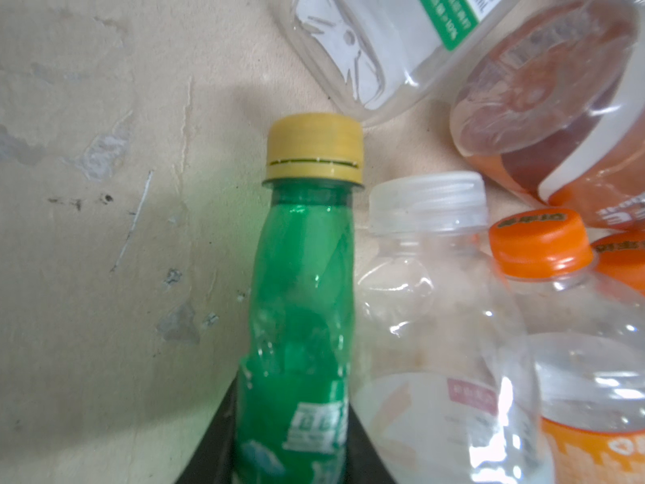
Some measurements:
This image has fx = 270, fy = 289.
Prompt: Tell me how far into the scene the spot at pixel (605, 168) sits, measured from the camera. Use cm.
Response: 10.2 cm

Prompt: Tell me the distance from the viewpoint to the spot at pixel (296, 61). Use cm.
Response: 11.7 cm

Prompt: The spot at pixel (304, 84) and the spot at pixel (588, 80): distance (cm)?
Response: 9.5 cm

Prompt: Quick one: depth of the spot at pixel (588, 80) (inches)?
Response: 3.8 in

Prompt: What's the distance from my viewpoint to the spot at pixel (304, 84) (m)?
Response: 0.119 m

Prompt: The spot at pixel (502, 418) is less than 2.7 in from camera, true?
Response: No

